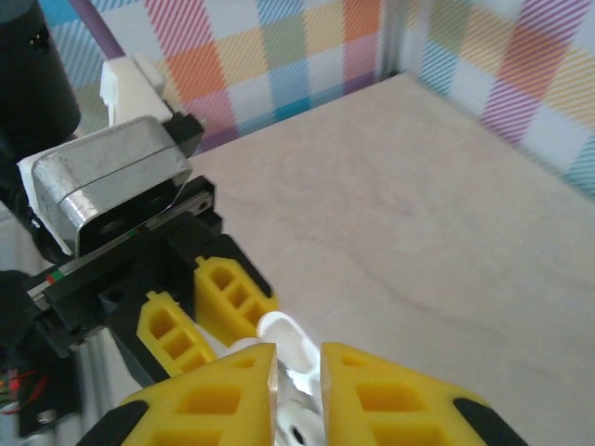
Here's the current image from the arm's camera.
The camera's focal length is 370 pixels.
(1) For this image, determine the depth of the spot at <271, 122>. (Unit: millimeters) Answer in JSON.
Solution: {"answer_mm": 791}
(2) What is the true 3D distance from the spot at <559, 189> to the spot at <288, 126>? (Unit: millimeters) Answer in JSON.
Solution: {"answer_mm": 464}
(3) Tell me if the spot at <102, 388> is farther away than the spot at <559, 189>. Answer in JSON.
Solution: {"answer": false}
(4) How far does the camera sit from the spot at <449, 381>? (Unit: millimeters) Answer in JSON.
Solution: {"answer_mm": 401}
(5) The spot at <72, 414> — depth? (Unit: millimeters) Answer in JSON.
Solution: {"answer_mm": 418}
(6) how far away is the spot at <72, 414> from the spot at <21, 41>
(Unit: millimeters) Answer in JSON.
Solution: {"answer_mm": 427}
